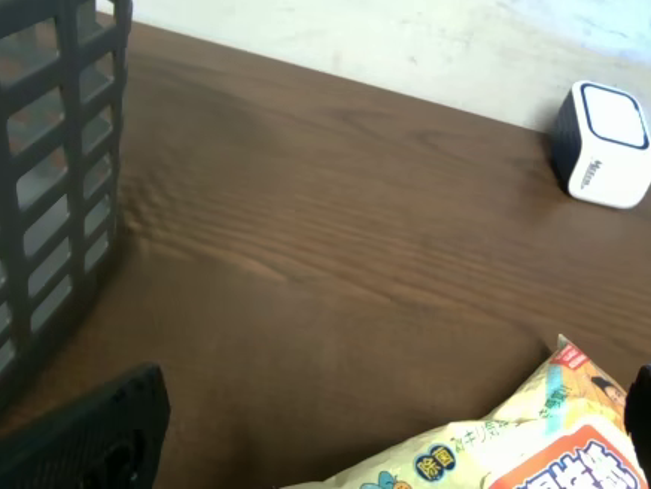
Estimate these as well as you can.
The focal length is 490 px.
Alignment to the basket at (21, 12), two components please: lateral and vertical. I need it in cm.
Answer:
left: 9.7 centimeters and up: 6.6 centimeters
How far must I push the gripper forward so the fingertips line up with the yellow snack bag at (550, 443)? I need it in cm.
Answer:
~8.4 centimeters
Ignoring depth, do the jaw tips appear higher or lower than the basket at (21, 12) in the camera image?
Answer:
lower
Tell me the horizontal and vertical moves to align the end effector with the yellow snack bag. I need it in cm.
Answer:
right: 7.3 centimeters and down: 11.8 centimeters
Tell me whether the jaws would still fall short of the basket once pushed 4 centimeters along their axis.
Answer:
yes
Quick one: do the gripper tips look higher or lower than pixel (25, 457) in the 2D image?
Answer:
higher
